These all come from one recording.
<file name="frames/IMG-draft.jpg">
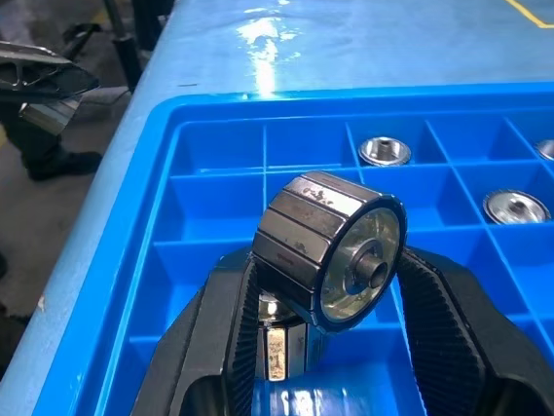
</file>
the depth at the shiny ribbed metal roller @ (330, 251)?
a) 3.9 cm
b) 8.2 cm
b)
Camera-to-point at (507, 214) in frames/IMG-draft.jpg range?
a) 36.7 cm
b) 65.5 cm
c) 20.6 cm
c)
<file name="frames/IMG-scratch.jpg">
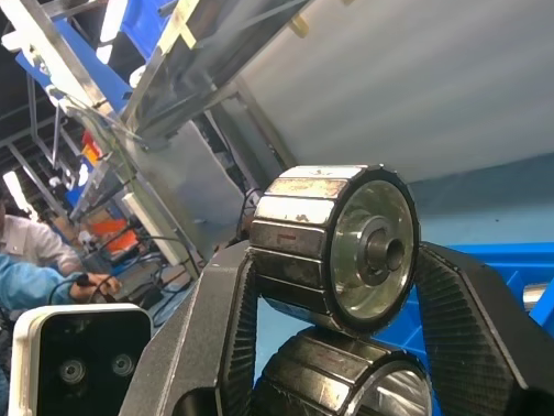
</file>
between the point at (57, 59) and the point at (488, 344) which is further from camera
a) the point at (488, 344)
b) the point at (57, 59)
b)
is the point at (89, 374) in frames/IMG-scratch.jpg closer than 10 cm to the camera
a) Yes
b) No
b)
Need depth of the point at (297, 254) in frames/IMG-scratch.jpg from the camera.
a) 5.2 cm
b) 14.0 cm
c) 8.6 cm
c)
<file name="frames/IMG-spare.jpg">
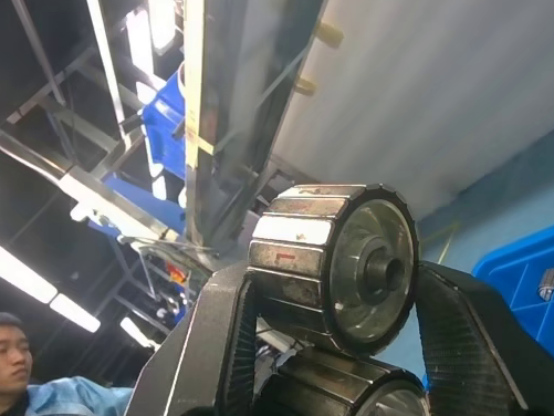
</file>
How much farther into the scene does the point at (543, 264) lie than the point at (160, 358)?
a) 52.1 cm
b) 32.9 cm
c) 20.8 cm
b)
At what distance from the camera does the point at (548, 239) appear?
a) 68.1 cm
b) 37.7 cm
b)
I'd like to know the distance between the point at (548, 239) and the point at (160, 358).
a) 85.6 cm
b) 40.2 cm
b)
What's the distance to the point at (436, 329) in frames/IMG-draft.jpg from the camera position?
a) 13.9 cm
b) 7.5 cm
b)
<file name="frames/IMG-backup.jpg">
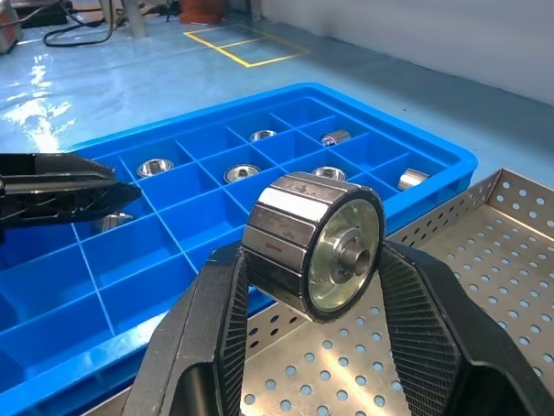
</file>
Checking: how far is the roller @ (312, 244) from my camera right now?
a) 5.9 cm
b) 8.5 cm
b)
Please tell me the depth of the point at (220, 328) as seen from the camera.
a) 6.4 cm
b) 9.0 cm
a)
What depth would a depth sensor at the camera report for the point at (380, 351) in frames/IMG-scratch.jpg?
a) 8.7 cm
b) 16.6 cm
a)
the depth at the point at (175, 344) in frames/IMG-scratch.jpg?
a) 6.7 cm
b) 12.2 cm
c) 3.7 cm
a)
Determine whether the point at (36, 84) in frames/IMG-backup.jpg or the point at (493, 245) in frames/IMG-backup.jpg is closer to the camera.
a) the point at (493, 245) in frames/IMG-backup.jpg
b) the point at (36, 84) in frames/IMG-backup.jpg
a)
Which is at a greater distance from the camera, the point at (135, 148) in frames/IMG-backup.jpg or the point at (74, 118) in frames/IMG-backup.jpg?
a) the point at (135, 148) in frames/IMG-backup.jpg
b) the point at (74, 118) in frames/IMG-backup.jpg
b)
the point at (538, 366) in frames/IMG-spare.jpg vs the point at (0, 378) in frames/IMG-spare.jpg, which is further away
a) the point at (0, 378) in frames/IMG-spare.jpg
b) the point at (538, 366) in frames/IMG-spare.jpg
a)
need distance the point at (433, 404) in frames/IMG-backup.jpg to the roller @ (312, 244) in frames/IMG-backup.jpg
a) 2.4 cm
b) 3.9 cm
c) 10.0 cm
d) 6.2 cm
b)
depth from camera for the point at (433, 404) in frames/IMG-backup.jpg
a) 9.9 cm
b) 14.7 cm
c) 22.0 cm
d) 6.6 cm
d)
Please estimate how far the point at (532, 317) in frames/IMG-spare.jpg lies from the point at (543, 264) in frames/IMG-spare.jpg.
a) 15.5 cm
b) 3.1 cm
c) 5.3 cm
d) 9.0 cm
c)
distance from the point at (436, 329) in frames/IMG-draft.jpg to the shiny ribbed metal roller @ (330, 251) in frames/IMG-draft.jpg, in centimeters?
2.6 cm
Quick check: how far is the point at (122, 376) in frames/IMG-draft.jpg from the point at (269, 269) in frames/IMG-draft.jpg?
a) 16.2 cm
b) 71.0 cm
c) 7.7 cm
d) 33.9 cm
c)
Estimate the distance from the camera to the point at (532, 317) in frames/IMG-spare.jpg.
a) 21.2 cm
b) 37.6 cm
b)
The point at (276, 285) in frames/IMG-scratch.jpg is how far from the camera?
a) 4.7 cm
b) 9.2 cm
b)
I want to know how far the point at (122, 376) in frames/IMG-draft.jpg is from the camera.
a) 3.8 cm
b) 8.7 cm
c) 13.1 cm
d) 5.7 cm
c)
